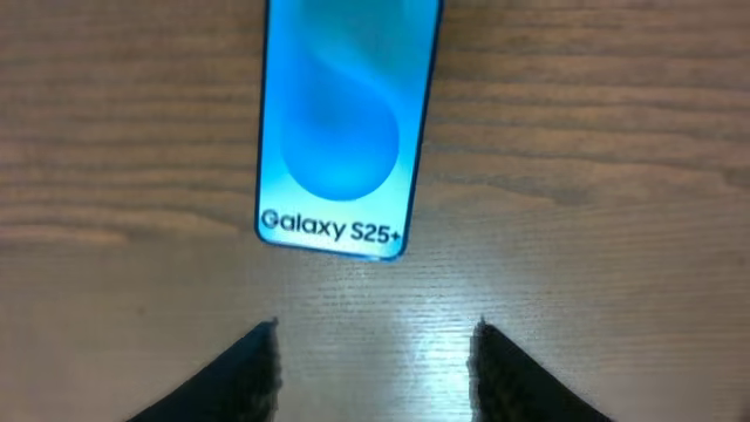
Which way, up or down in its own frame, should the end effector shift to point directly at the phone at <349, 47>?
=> You'd move up.
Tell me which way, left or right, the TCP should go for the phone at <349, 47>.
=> Pretty sure it's left.
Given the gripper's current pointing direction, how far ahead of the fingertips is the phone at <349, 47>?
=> Approx. 0.107 m.
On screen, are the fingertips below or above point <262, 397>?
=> In the image, the fingertips are above point <262, 397>.
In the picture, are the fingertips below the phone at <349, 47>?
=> Yes.
